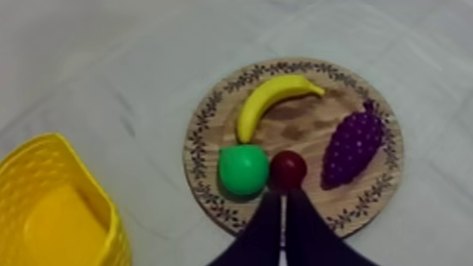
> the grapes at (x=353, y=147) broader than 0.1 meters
nope
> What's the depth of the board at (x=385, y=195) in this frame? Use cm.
approx. 49 centimeters
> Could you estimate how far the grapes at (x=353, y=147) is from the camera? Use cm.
approx. 49 centimeters
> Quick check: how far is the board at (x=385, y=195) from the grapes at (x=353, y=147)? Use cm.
approx. 8 centimeters
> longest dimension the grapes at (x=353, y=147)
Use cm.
approx. 13 centimeters
